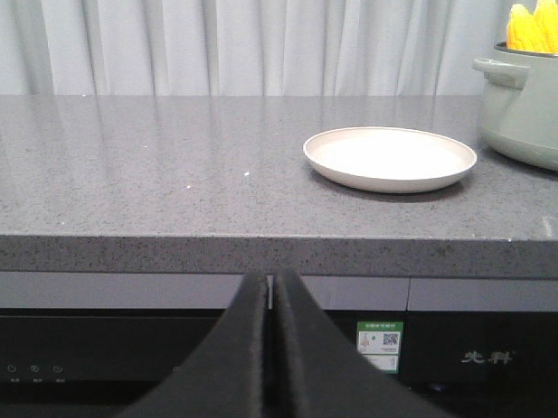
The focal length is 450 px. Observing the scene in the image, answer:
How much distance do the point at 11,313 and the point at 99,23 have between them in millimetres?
684

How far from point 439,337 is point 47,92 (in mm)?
952

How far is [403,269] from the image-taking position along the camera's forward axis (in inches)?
16.63

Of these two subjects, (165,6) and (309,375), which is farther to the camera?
(165,6)

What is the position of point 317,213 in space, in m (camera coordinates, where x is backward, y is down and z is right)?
(-0.444, 0.005, 0.038)

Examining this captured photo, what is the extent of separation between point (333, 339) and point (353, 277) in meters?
0.36

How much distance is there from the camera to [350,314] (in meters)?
0.45

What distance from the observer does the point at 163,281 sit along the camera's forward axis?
428mm

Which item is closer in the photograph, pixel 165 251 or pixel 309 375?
pixel 309 375

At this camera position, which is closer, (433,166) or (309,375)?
(309,375)

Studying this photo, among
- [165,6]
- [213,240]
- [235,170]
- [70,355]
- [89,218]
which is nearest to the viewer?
[213,240]

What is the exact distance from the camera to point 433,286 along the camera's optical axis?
437 mm

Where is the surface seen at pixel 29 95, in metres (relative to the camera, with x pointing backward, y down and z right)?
(-0.990, -0.256, -0.560)

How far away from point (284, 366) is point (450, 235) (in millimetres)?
366

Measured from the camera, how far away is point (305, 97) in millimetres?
951

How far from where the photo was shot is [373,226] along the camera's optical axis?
423mm

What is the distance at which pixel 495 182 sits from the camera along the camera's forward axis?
0.52 m

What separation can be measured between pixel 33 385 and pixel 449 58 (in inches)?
36.07

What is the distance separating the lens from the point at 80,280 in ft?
1.41

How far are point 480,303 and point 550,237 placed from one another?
0.291 feet

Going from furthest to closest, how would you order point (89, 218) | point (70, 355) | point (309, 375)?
point (70, 355)
point (89, 218)
point (309, 375)

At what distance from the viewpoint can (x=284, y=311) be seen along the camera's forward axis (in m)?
0.07

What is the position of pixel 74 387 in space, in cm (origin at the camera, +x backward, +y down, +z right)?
(-48.8, 19.1, -21.9)
